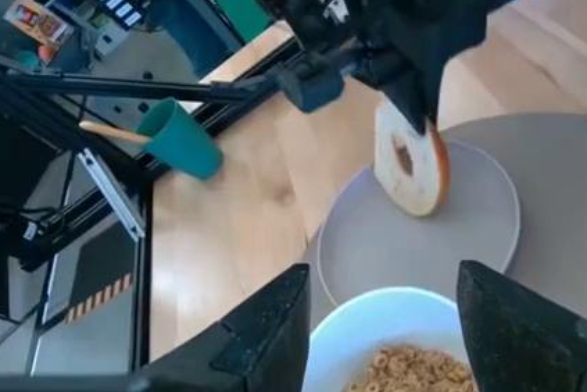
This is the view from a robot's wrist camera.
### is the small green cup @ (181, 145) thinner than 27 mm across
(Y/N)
N

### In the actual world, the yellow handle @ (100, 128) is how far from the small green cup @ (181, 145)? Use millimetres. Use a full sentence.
A straight line from the yellow handle @ (100, 128) to the small green cup @ (181, 145) would be 95 mm long.

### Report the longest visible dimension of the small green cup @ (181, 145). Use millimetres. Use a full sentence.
From one end to the other, the small green cup @ (181, 145) is roughly 118 mm.

